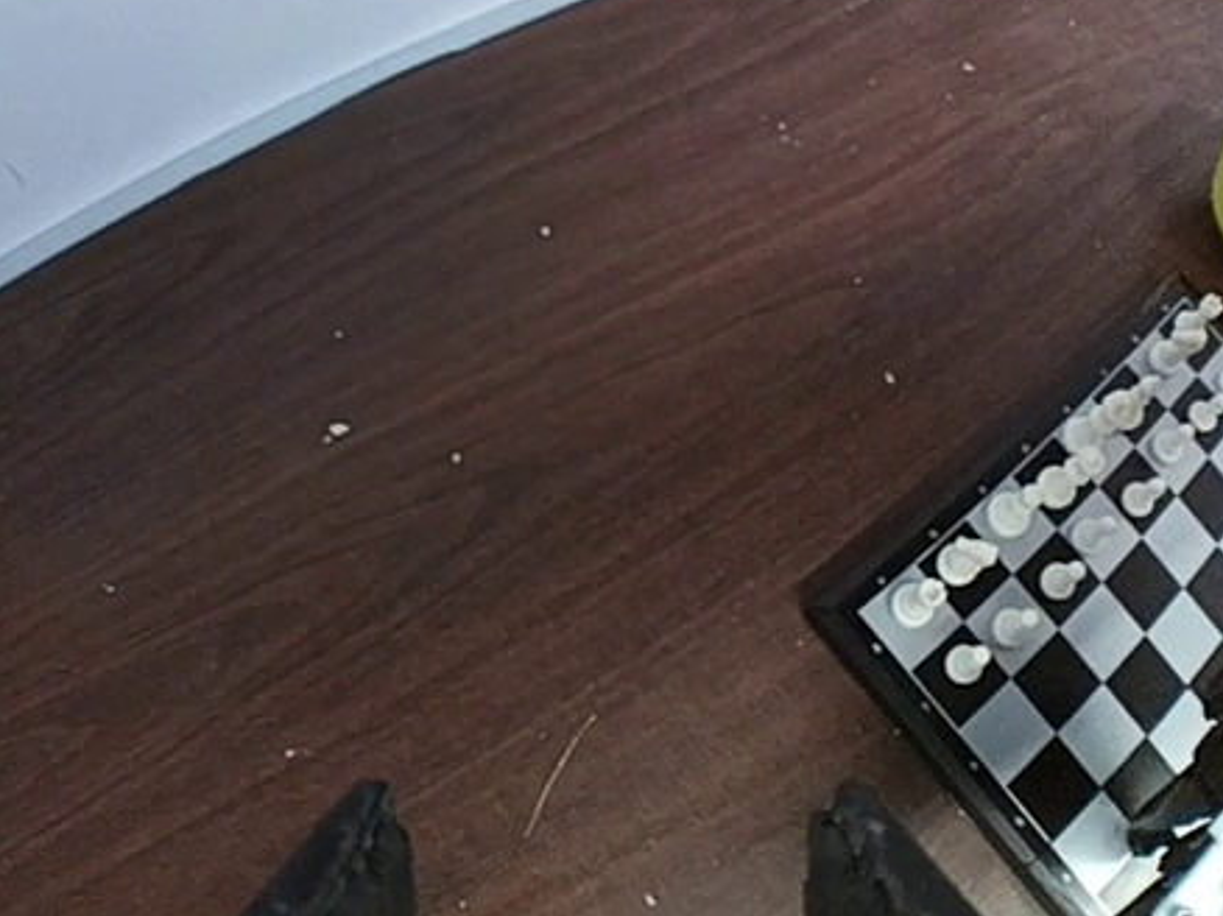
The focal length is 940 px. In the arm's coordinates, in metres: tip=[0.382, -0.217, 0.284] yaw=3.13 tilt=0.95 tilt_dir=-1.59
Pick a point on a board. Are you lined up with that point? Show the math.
Board: at (1081, 719)
Spot straight below the gripper: (594, 838)
Error right in the picture ≈ 0.201 m
Error up in the picture ≈ 0.035 m
Picture right, in the arm's axes = (cos(yaw), sin(yaw)) = (cos(3.13), sin(3.13)) = (-1.000, 0.012)
Picture up, in the arm's axes = (-sin(yaw), cos(yaw)) = (-0.012, -1.000)
Move = error right × picture right + error up × picture up = 0.201 × (-1.000, 0.012) + 0.035 × (-0.012, -1.000) = (-0.201, -0.033) m
Goal = tip + move = (0.382, -0.217) + (-0.201, -0.033) = (0.181, -0.250) m
Distance to move = √((-0.201)² + (-0.033)²) = 0.204 m
Lined up (within 0.02 m)? 0.204 ≥ 0.02, so no
